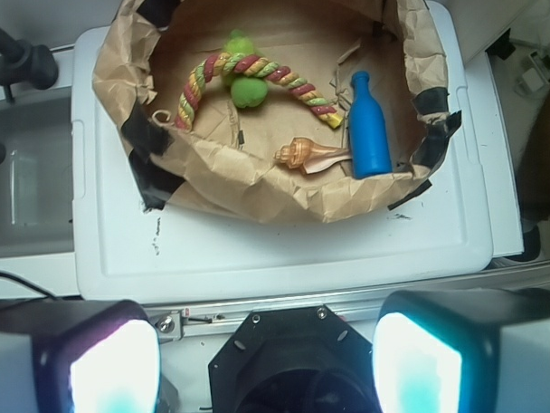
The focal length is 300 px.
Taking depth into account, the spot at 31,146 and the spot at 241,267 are 280 millimetres apart.
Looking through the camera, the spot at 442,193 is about 321 millimetres away.
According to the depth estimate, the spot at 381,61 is 311 millimetres from the camera.
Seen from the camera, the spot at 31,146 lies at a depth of 312 millimetres.
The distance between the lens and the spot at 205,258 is 297 millimetres.
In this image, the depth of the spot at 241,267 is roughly 298 millimetres.
